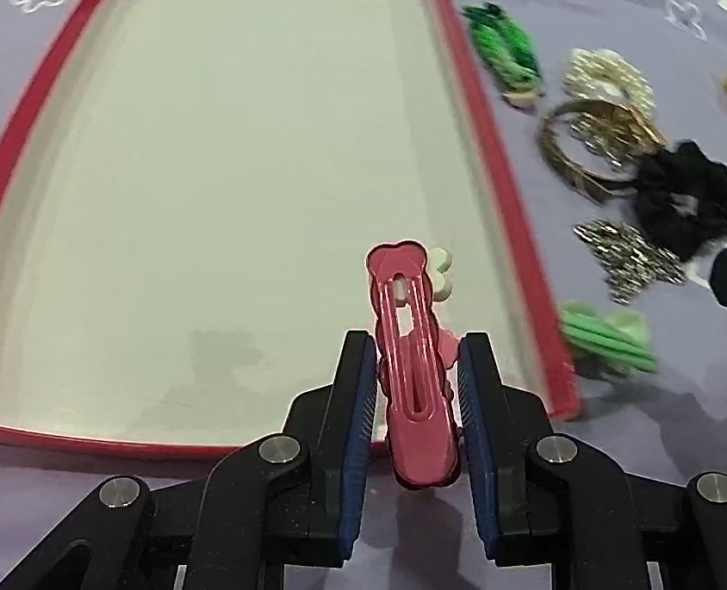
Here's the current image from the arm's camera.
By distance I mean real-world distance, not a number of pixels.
Going straight from point (643, 283) to point (200, 464) covers 18.9 cm.
Out of point (407, 384) and point (282, 518), closest to the camera is point (282, 518).
The scene depth at point (643, 283) is 21.0 cm.
